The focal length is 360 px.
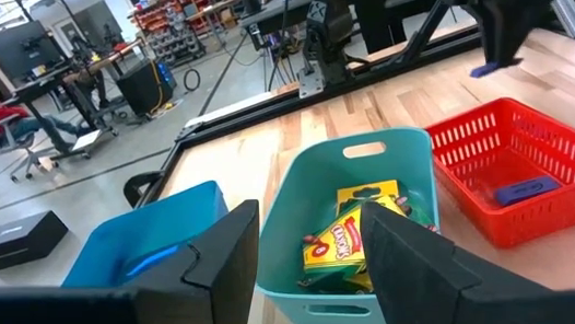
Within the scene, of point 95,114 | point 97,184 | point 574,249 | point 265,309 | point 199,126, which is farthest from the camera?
point 95,114

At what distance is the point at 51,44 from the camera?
2.908 meters

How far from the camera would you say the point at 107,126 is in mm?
3469

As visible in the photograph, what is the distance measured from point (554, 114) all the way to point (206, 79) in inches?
147.97

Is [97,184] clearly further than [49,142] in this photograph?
No

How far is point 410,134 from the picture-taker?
0.355 m

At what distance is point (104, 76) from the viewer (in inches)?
142.35

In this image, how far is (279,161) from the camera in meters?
0.552

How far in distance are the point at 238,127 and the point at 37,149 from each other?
11.970 feet

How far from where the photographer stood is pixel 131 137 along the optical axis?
3206mm

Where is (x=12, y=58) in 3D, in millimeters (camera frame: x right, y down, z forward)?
(-2206, -828, 2720)

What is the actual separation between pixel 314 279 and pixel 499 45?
32.2 centimetres

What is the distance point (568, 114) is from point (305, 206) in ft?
1.046

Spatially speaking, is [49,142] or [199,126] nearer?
[199,126]

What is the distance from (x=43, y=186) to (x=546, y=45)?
3.529 m

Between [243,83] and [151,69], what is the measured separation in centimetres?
101.6

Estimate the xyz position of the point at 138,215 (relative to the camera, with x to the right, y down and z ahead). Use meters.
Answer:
(-0.191, 0.068, 0.448)

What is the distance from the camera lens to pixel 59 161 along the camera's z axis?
3399 mm

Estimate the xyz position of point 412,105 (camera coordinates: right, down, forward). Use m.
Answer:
(0.192, -0.087, 0.546)

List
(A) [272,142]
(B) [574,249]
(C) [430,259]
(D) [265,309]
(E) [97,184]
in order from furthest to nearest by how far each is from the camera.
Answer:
(E) [97,184], (A) [272,142], (D) [265,309], (B) [574,249], (C) [430,259]

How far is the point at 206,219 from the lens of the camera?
45.4 cm

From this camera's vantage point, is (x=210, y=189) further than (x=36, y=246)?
No

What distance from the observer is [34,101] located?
3070mm
